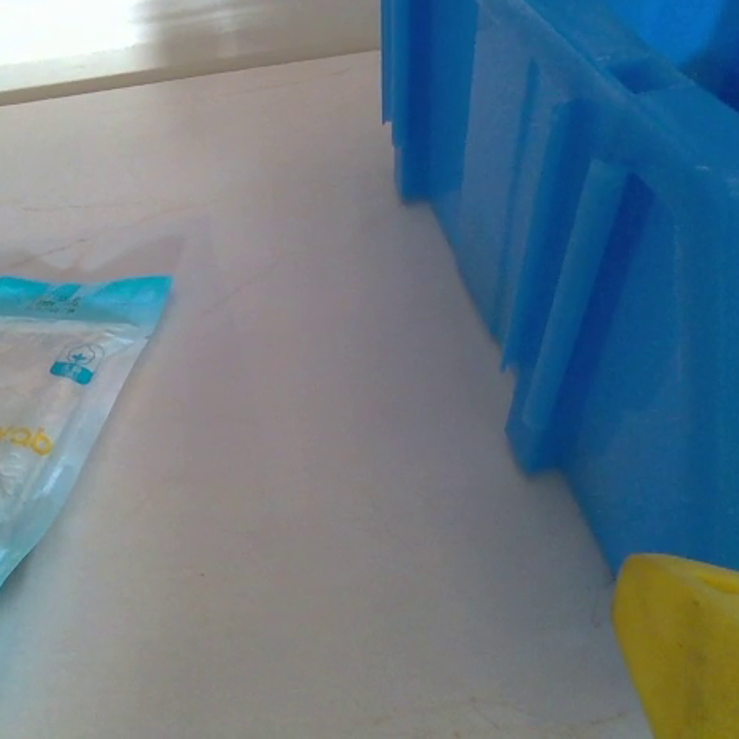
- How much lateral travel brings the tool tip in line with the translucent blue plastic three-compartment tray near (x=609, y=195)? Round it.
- 5cm to the right
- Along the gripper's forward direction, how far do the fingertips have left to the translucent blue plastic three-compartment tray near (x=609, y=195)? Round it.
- 4cm
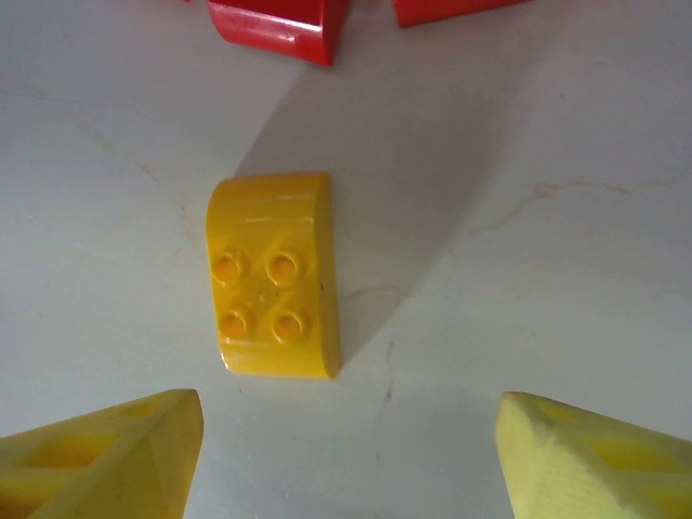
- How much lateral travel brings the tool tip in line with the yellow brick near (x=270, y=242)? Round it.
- 2cm to the left
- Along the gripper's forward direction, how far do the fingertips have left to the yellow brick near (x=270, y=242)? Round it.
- 3cm
